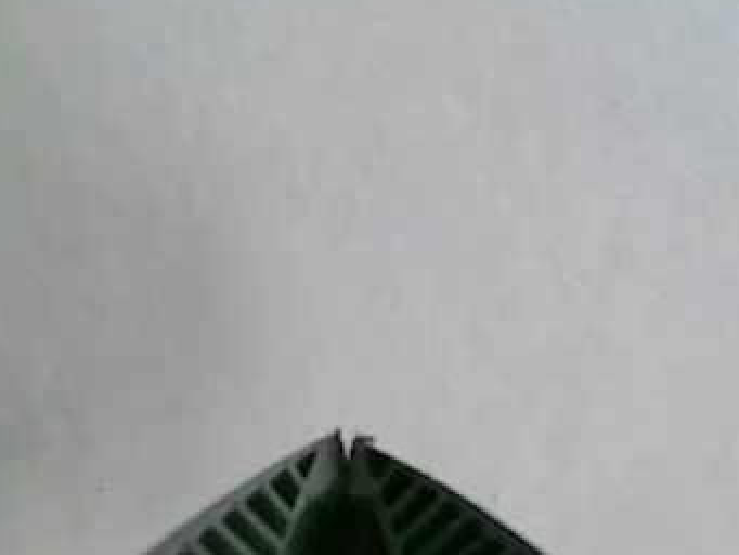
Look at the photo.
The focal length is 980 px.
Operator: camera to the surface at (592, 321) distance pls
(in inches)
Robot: 8.0 inches.
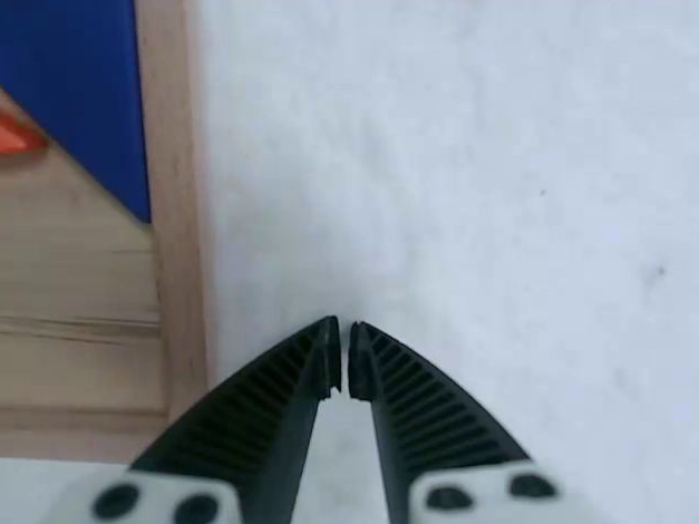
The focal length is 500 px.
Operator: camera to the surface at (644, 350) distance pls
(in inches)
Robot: 5.0 inches.
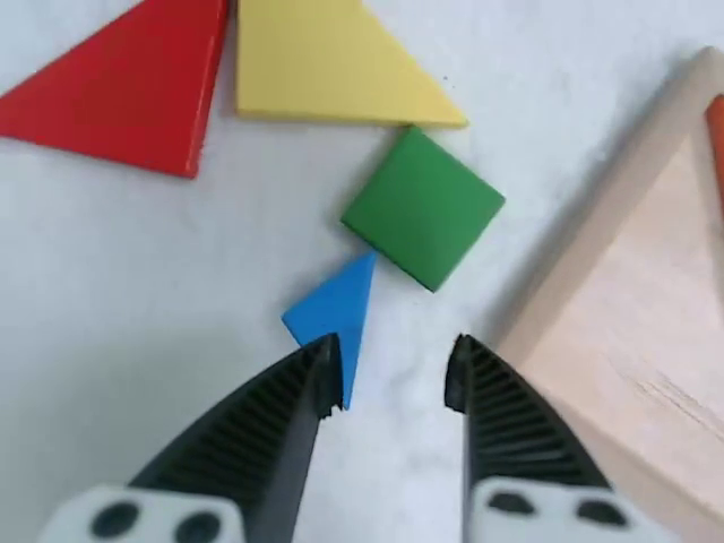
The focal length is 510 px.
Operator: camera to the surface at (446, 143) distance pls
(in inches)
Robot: 6.2 inches.
